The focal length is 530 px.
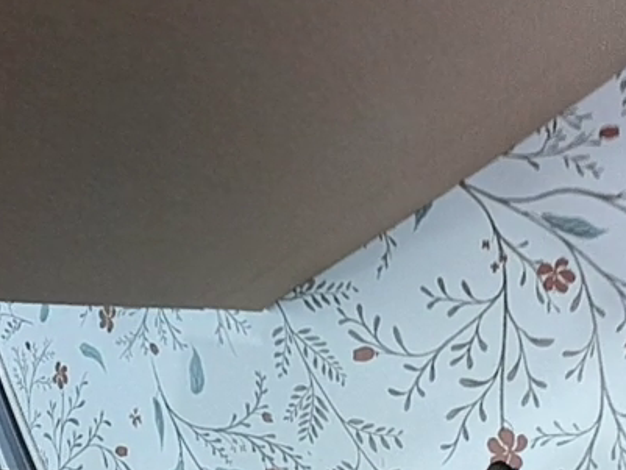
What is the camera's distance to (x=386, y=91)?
0.482 ft

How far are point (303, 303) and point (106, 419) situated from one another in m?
0.155

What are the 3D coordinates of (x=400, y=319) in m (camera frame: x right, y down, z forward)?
(0.040, 0.038, 0.240)

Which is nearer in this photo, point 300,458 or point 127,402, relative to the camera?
point 300,458

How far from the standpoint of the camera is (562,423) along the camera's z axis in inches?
7.74

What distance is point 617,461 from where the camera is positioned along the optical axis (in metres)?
0.182

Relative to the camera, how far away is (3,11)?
0.237 ft

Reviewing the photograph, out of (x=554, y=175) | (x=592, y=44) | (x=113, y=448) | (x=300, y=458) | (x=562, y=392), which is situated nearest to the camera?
(x=592, y=44)

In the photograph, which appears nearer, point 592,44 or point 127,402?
point 592,44

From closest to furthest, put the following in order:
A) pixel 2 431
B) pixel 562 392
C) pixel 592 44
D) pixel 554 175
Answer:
1. pixel 592 44
2. pixel 562 392
3. pixel 554 175
4. pixel 2 431

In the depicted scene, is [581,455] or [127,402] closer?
[581,455]

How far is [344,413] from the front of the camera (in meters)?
0.241

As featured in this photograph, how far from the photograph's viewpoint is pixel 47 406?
0.335 m

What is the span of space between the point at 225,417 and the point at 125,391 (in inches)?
3.07

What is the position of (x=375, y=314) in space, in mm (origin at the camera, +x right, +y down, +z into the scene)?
(29, 37, 246)

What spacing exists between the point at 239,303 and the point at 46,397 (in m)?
0.202

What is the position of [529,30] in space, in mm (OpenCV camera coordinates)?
(70, -64, 152)

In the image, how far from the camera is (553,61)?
0.580 ft

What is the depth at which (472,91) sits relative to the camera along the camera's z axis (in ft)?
0.556

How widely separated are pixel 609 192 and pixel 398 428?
13.9cm

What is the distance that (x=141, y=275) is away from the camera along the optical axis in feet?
0.574

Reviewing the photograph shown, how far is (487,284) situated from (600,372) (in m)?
0.063

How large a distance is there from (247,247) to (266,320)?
0.086m
